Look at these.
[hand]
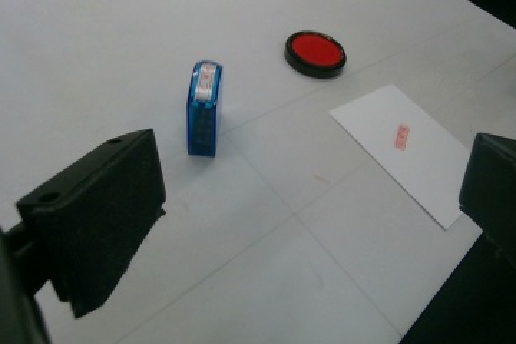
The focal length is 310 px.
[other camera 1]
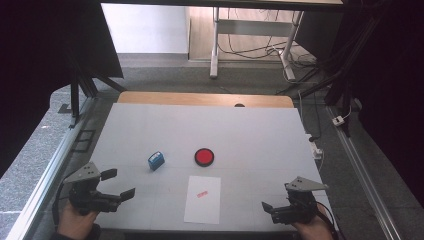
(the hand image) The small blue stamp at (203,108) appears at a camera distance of 20.4 centimetres.
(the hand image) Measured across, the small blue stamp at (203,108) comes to 1.8 centimetres.
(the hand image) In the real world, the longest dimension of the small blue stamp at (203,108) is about 6.9 centimetres.
